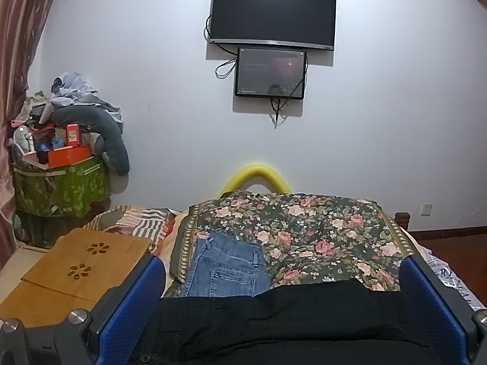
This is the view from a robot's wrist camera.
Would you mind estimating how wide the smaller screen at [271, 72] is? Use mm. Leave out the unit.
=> 391
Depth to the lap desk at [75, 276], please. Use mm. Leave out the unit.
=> 589
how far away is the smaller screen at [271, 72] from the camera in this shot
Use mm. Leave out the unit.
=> 1520
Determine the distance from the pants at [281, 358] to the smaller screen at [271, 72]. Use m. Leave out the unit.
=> 1.455
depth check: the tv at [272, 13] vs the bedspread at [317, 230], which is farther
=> tv
